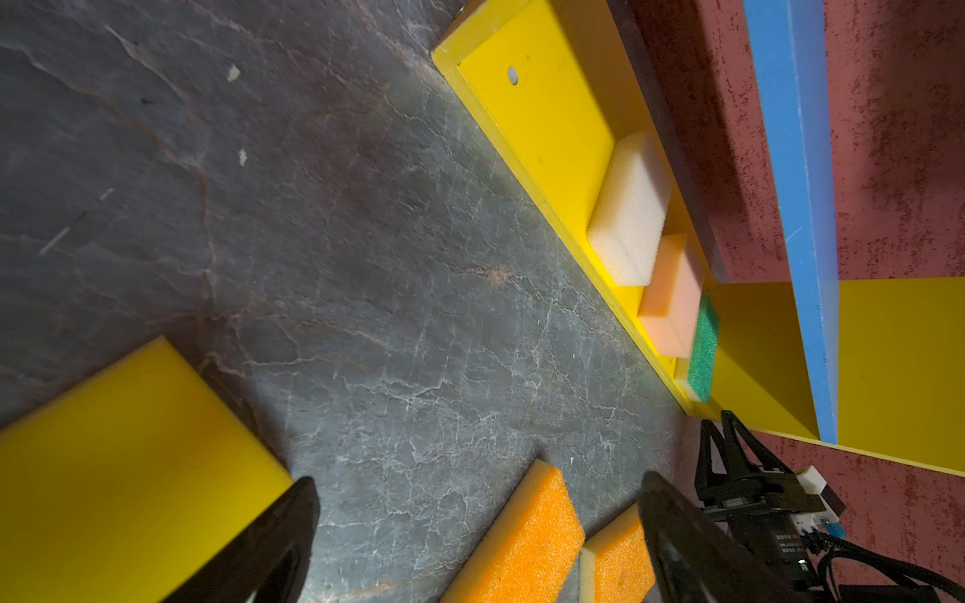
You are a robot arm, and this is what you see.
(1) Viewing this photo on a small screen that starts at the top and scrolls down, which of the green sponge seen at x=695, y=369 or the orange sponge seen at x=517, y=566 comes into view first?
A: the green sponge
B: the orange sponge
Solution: A
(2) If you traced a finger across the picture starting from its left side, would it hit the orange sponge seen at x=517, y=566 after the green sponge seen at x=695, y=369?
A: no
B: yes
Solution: A
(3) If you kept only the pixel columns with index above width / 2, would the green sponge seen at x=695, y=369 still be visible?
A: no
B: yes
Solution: B
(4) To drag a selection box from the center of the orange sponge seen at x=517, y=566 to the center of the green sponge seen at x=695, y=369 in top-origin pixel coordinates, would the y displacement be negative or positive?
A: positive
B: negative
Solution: B
